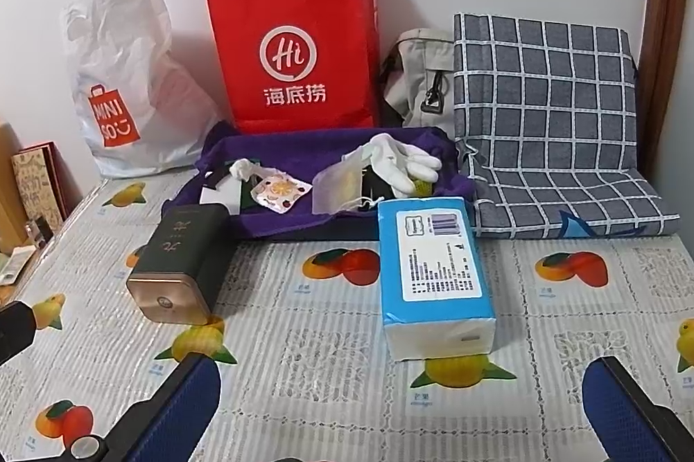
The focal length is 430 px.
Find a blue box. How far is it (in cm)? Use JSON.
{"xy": [437, 309], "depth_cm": 32.9}
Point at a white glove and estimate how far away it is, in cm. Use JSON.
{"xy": [394, 162], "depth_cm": 47.9}
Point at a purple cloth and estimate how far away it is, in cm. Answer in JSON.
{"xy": [306, 152], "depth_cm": 61.8}
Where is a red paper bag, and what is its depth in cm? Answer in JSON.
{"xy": [295, 34], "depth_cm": 53.4}
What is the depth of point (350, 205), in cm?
47.2
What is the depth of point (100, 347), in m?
0.356
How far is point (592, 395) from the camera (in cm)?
10.0
